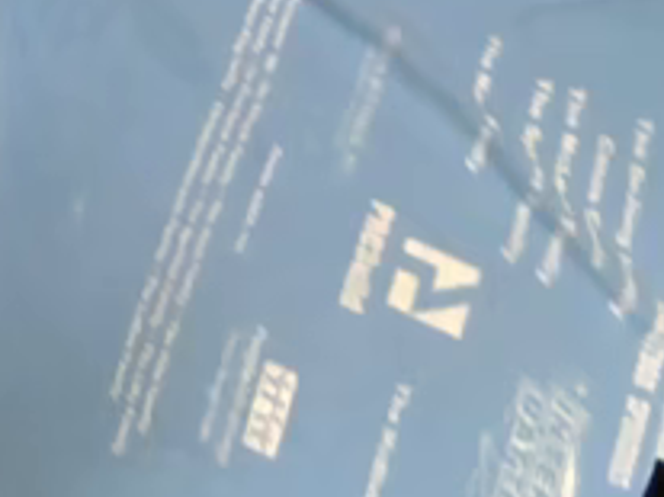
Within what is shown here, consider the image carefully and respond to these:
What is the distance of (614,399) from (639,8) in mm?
208

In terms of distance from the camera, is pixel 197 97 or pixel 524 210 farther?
pixel 524 210

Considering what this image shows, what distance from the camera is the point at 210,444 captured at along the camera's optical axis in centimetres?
49.9

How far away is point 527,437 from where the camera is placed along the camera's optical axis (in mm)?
547

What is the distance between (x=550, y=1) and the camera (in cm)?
57.5

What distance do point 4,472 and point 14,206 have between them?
121 millimetres

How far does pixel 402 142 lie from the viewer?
0.542m

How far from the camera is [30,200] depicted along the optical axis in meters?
0.482

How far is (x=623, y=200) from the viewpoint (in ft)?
1.889

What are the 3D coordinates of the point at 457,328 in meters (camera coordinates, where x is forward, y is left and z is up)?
(0.541, -0.059, -0.038)

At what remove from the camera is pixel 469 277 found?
0.545 meters

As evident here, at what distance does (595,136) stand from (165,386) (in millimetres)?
260

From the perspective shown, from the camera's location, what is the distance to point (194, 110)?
0.510m

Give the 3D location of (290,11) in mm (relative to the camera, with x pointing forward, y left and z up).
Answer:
(530, 22, 122)

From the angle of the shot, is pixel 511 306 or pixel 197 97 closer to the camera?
pixel 197 97

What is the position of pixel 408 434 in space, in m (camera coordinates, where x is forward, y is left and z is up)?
(0.528, -0.034, -0.088)

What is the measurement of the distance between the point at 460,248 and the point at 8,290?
0.738 ft

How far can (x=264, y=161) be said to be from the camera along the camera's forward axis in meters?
0.518

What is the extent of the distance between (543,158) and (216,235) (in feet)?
0.584

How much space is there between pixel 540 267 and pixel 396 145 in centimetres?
9.5
